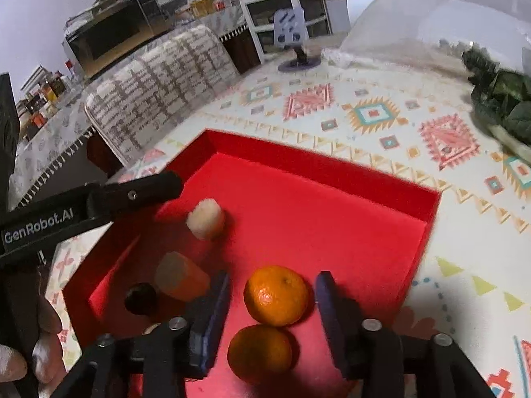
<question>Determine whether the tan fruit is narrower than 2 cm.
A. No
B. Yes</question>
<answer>A.</answer>
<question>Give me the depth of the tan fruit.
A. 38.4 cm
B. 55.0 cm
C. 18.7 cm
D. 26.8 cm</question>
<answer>C.</answer>
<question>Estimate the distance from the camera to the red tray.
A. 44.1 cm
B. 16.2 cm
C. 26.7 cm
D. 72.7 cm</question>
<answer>B.</answer>
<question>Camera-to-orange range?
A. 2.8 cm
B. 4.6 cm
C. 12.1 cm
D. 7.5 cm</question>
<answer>C.</answer>
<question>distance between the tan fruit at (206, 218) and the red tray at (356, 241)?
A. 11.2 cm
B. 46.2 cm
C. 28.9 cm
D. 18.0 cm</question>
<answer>A.</answer>
